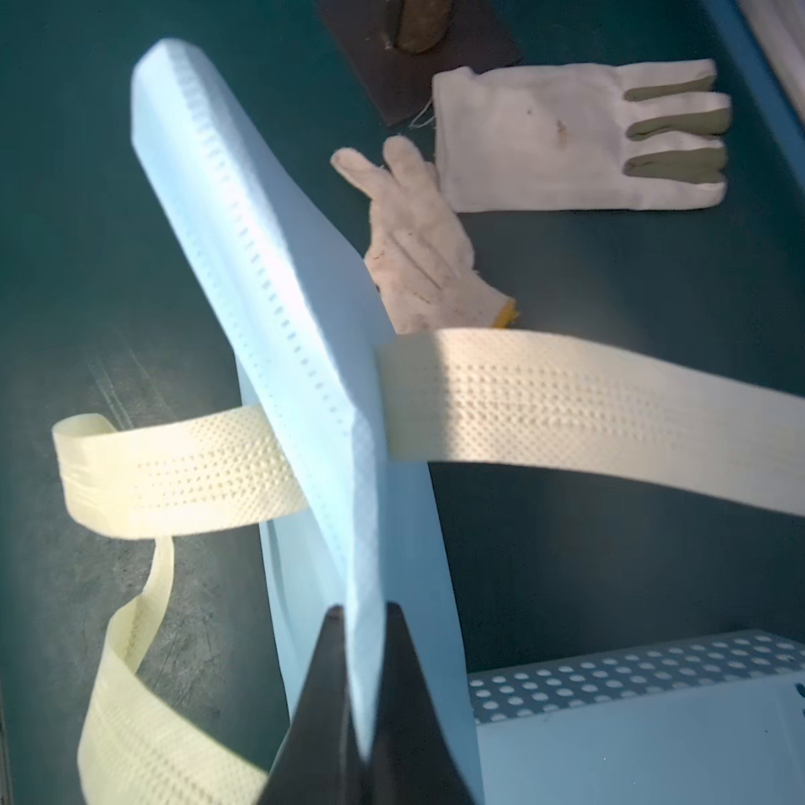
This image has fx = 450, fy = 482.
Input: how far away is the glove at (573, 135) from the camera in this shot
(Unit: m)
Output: 0.388 meters.
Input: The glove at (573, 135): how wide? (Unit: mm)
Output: 132 millimeters.
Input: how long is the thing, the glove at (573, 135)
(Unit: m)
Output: 0.249 meters.
